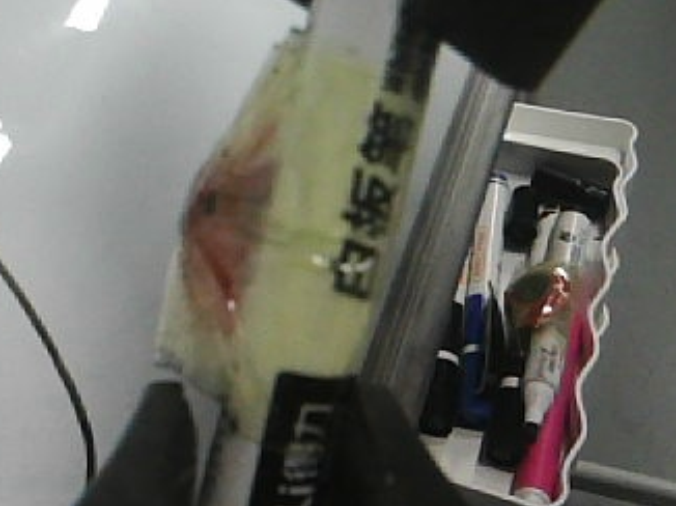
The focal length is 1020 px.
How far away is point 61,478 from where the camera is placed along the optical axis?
20.2cm

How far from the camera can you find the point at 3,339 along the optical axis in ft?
0.66

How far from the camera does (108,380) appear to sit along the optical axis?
214 mm

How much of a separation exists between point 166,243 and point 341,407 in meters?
0.13

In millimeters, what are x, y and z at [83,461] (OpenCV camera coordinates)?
(-51, 42, 206)

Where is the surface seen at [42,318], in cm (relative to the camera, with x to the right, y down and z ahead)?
(-6.0, 1.3, 20.7)

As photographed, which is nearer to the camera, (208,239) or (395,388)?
(208,239)

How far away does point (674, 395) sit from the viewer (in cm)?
126.6

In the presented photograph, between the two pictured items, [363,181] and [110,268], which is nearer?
[363,181]

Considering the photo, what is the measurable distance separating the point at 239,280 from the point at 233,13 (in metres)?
0.17

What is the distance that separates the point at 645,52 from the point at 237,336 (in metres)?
1.59

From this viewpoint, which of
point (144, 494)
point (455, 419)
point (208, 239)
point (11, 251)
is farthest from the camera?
point (455, 419)

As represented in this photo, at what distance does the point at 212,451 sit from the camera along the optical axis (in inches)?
4.09

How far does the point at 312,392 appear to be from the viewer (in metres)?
0.10

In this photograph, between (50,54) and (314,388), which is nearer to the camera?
(314,388)

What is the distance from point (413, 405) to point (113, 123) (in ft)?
0.37

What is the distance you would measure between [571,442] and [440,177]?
0.18 m

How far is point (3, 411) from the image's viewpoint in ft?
0.65

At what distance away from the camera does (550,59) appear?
115 mm

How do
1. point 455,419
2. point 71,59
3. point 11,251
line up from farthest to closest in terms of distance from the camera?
point 455,419
point 71,59
point 11,251

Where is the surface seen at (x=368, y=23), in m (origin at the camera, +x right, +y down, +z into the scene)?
(0.003, -0.023, 0.102)

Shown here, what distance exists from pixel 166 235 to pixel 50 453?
0.183 feet

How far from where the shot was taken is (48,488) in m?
0.20
